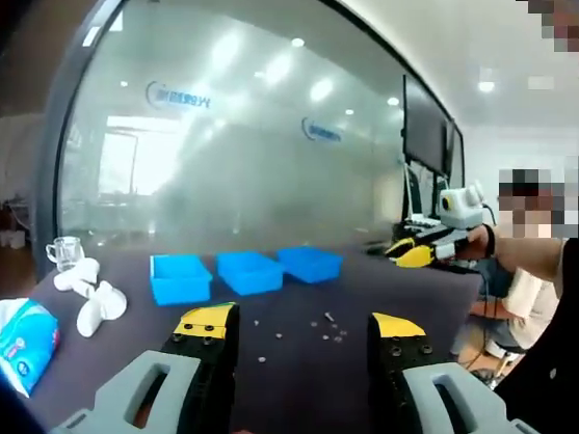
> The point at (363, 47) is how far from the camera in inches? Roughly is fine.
~43 inches
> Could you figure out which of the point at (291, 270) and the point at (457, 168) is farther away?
the point at (457, 168)
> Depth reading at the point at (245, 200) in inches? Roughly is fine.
~31 inches
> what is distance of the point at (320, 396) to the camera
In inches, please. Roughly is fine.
~7 inches
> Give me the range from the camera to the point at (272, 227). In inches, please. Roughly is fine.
~34 inches
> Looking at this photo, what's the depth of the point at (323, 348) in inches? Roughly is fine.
~11 inches
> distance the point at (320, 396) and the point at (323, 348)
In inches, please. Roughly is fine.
~4 inches
